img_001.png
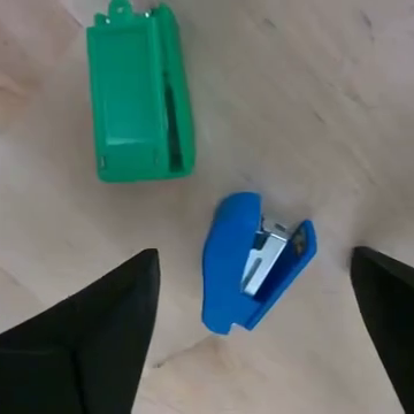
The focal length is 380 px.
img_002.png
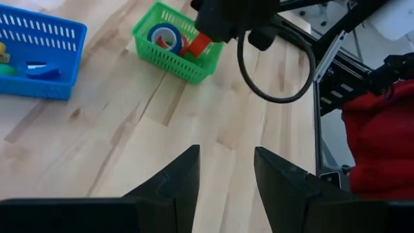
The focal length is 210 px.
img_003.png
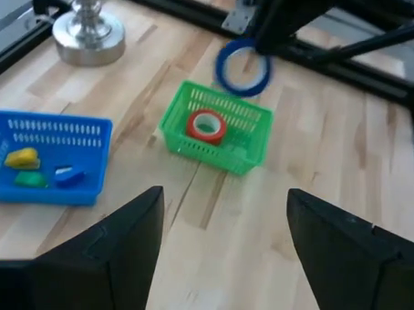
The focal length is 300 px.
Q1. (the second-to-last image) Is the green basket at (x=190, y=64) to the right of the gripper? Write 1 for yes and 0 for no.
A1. 0

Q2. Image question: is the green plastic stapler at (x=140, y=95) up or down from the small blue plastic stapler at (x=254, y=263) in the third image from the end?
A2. up

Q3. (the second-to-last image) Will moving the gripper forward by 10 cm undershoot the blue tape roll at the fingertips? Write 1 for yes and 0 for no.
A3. 1

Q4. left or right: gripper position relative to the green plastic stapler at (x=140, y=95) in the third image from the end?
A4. right

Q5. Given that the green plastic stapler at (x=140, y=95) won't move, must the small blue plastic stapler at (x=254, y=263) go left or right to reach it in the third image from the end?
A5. left

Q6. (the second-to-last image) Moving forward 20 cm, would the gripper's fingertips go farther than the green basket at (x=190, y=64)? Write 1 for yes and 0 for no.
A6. 0

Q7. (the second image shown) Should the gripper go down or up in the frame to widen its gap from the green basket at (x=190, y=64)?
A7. down

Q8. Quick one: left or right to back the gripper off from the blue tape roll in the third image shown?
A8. left

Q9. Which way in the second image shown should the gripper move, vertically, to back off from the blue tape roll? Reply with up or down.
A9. down

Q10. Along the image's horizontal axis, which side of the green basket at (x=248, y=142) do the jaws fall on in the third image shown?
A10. left

